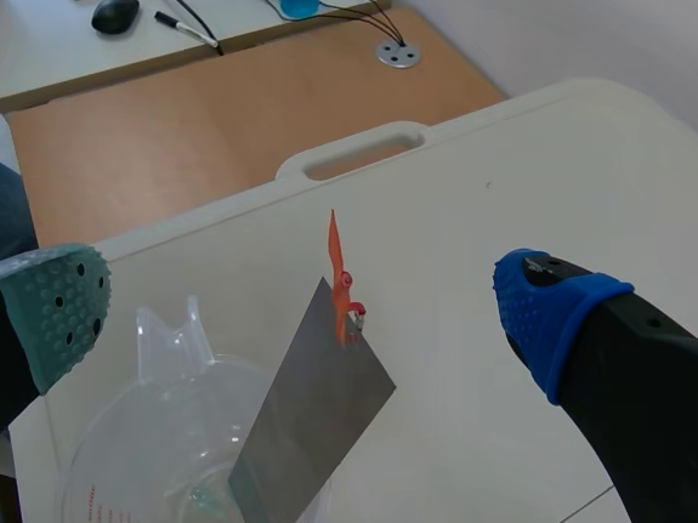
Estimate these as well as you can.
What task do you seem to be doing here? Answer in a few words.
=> Handling a clamp and metal sheet
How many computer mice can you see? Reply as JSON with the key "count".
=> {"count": 1}
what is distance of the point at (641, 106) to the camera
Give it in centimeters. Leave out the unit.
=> 40.9
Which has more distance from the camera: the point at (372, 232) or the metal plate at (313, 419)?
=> point at (372, 232)
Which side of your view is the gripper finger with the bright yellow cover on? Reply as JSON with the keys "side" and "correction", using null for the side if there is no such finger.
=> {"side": null, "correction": "Neither finger has a yellow cover; the left one is teal and the right one is blue."}
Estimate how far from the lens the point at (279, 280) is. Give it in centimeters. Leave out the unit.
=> 30.4
